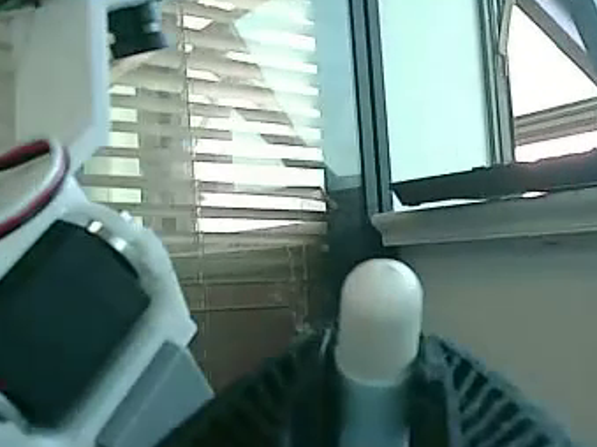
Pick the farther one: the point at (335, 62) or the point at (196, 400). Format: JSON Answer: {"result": "point at (335, 62)"}
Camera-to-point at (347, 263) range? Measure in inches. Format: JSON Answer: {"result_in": 30.4}
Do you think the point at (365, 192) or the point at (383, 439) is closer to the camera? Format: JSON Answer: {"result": "point at (383, 439)"}
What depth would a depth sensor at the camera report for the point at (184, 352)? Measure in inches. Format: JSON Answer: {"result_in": 6.7}
